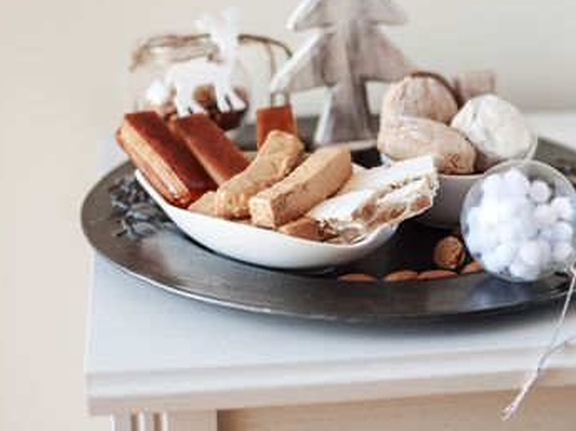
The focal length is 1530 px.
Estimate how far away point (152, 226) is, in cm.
100.4
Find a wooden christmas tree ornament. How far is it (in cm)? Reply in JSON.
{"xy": [344, 19], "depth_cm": 113.5}
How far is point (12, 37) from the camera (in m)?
1.220
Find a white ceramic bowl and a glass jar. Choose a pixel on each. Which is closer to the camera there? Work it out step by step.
White ceramic bowl: at (266, 241), depth ~ 93.2 cm
Glass jar: at (187, 50), depth ~ 112.0 cm
Comparison: 93.2 < 112.0
Answer: white ceramic bowl
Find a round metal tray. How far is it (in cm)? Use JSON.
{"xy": [396, 254], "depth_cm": 100.1}
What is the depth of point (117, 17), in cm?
123.7
